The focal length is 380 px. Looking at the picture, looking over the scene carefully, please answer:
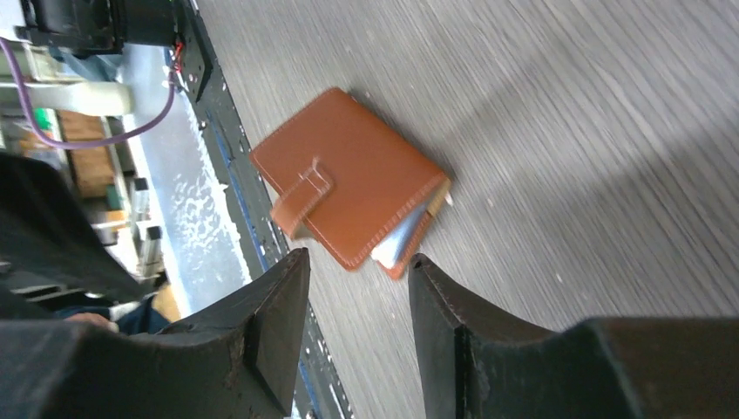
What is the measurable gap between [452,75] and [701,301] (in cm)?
13.4

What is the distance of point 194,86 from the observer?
0.452 m

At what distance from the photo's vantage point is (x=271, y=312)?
0.089 meters

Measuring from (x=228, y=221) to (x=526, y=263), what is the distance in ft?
1.218

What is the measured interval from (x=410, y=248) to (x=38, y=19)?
1.372ft

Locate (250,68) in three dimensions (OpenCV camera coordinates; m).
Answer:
(-0.107, -0.135, 0.349)

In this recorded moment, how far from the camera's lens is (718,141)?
0.115 metres

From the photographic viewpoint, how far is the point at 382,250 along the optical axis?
217 mm

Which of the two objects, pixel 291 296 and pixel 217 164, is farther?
pixel 217 164

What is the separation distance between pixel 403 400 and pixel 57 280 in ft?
0.704

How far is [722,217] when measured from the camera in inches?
4.65

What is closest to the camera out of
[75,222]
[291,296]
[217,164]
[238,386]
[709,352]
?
[709,352]

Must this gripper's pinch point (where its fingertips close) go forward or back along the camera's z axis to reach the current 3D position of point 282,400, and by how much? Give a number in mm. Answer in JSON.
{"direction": "back", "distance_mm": 49}

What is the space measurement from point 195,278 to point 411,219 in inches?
21.55

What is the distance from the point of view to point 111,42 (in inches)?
15.89

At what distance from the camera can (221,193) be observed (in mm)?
456

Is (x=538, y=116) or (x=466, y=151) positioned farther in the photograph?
(x=466, y=151)

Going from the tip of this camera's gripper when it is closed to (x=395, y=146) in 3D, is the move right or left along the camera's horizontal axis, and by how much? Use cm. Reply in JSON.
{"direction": "right", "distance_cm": 1.9}

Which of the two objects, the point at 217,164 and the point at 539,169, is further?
the point at 217,164

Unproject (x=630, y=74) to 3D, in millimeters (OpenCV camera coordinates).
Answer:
(92, -48, 129)

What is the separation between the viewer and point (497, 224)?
0.180m

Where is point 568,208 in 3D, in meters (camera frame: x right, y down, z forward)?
(0.083, -0.002, 0.154)

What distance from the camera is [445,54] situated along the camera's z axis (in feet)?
0.607

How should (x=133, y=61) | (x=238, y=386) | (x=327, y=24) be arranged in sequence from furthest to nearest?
1. (x=133, y=61)
2. (x=327, y=24)
3. (x=238, y=386)

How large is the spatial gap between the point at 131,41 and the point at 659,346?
1.754ft

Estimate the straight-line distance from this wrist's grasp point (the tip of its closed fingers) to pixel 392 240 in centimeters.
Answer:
6.1

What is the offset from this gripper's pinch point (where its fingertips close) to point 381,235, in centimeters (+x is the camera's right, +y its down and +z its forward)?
(1.1, -0.8, 3.7)
